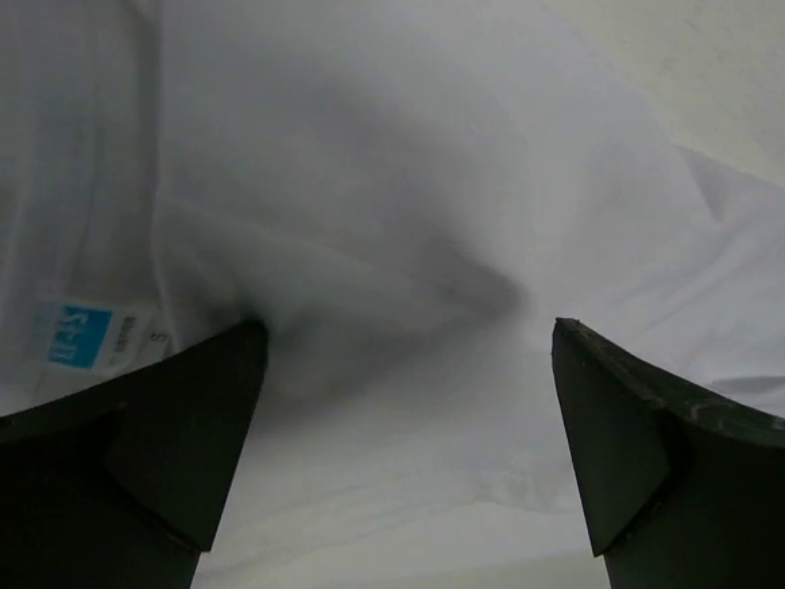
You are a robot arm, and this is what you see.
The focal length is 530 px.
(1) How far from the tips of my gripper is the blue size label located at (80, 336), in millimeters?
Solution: 84 mm from the fingertips.
